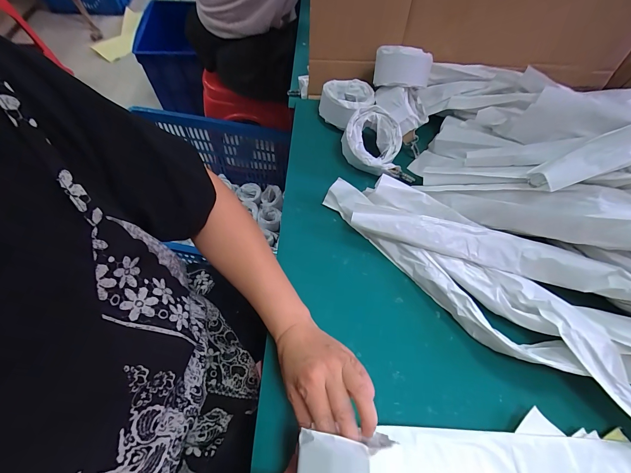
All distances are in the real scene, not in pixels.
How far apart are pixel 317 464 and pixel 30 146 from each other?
0.977 feet

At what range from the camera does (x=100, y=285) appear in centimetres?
19.5

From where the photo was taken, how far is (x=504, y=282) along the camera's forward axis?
15.17 inches

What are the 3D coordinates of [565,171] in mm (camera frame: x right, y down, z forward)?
(303, -79, 353)

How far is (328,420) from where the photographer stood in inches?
10.50

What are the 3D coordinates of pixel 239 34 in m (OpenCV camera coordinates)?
(-0.216, -0.571, 0.822)

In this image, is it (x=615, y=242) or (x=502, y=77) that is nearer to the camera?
(x=615, y=242)

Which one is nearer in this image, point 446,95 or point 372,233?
point 372,233

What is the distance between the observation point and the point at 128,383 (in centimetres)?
19.9

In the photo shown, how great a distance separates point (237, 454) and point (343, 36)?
98.3 cm

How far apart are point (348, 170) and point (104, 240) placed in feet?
1.257

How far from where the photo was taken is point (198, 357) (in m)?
0.315

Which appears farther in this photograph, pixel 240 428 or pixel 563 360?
pixel 240 428

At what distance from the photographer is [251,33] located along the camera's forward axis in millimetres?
828

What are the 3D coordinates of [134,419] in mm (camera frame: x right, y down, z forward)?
(-128, 130, 206)

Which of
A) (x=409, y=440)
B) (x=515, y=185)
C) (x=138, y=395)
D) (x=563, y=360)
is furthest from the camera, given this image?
(x=515, y=185)

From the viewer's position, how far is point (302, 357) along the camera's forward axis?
293mm

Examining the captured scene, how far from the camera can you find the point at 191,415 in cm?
26.2

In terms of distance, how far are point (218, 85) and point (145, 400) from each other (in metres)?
1.052

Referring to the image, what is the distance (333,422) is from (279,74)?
918mm

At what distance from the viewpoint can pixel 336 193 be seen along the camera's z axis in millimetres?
447

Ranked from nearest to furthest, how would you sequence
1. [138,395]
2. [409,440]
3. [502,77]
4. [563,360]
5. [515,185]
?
[138,395], [409,440], [563,360], [515,185], [502,77]

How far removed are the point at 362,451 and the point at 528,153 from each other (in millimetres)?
414
